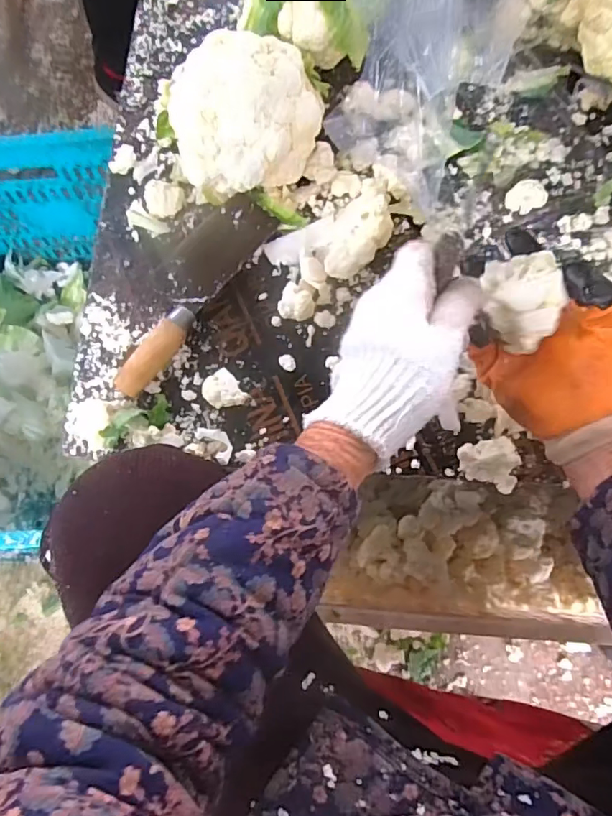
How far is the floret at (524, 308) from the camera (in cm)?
38.4
